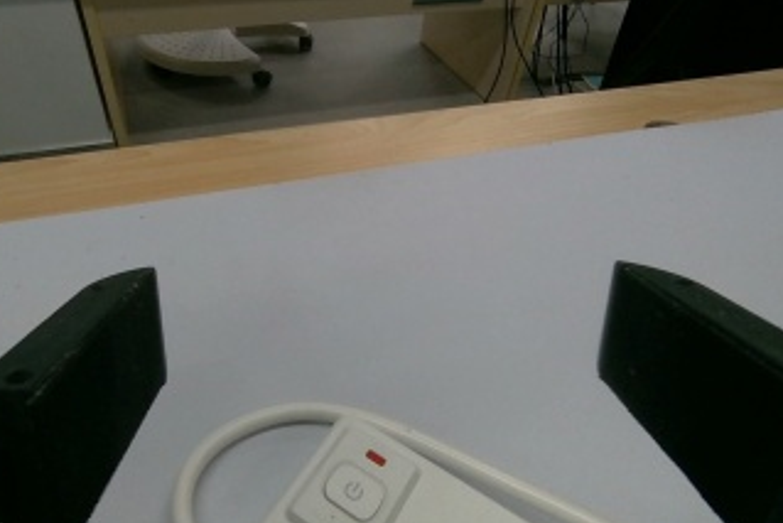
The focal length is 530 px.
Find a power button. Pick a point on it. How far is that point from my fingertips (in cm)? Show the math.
Where the fingertips would meet: at (372, 295), depth ≈ 11.4 cm
Power button: at (354, 492), depth ≈ 16.8 cm
Ahead = object depth - fingertip depth = 16.8 - 11.4 = 5.4 cm
Right of the fingertips ≈ -0.1 cm
Down from the fingertips ≈ 6.6 cm
Distance = √(ahead² + right² + down²) = √(5.4² + (-0.1)² + 6.6²) = 8.5 cm
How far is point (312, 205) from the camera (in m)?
0.32
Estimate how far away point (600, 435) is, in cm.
21.7
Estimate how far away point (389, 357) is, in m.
0.24
